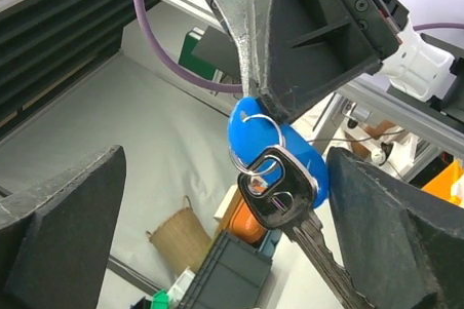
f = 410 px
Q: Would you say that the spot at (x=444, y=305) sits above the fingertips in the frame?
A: no
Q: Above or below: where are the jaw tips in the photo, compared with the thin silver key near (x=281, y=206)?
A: above
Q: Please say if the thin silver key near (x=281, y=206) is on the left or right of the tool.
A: right
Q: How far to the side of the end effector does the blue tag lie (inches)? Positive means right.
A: +0.3
